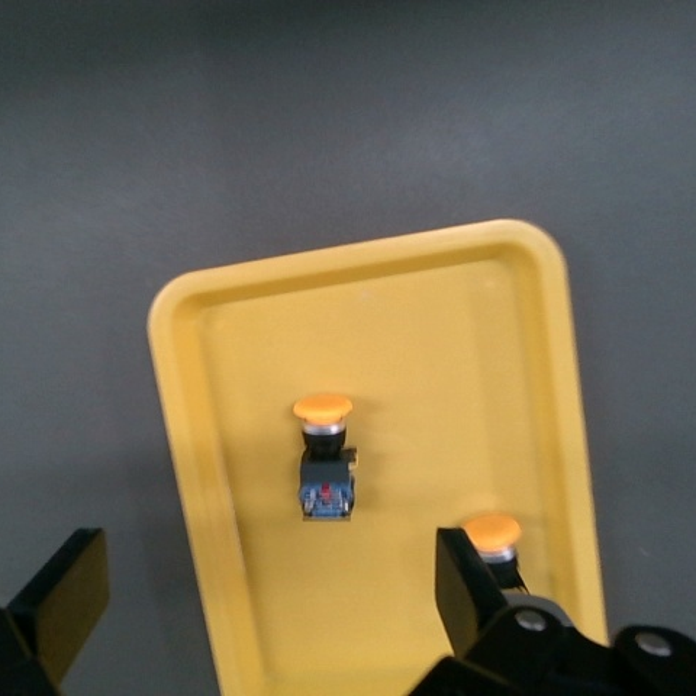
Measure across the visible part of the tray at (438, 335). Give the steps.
Actual size ≈ 27.0 cm
Edge pixels: (181, 503), (585, 434)
Apparent size = √((585 - 181)² + (503 - 434)²) = 410 px
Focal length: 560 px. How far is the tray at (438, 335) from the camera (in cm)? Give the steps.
Distance = focal length · actual size / apparent size = 560 · 27.0 / 410 = 36.9 cm
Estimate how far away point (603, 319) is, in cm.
36.9
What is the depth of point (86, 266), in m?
0.407
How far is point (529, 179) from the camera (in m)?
0.363
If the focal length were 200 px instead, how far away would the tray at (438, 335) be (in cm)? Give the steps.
Distance = focal length · actual size / apparent size = 200 · 27.0 / 410 = 13.2 cm
